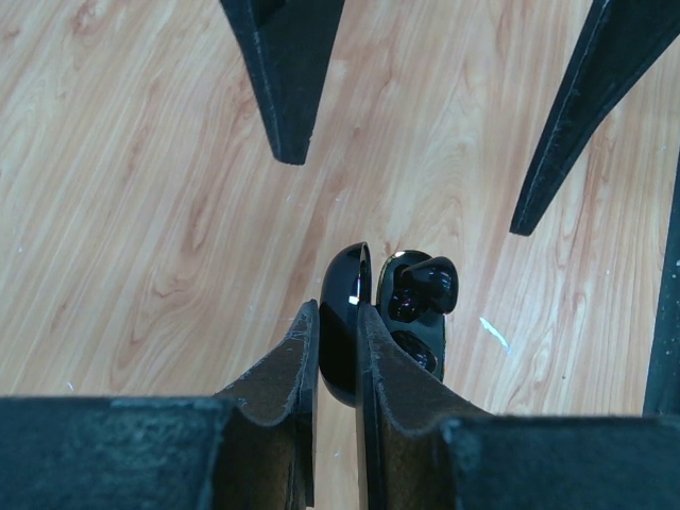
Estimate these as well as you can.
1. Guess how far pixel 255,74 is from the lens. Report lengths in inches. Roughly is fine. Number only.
5
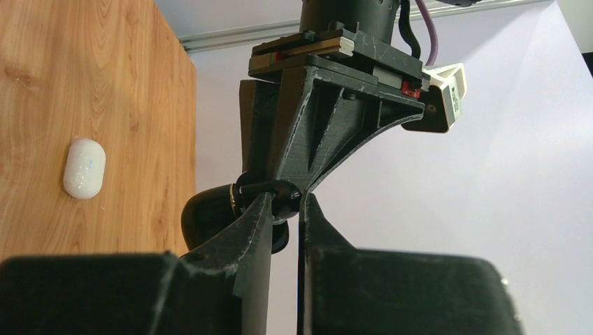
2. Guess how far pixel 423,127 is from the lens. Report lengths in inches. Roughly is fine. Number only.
9
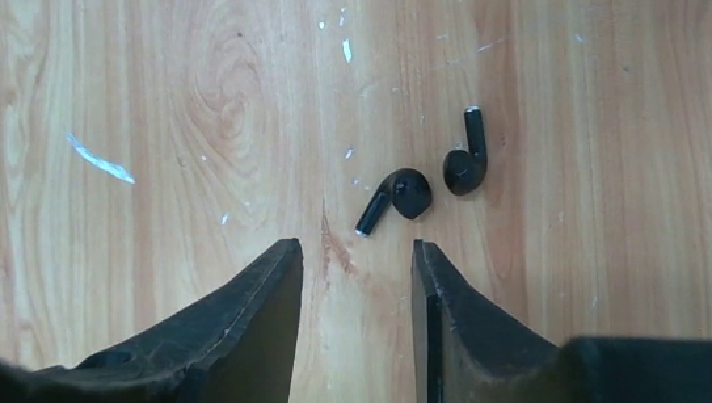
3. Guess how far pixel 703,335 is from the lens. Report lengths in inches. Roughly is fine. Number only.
8
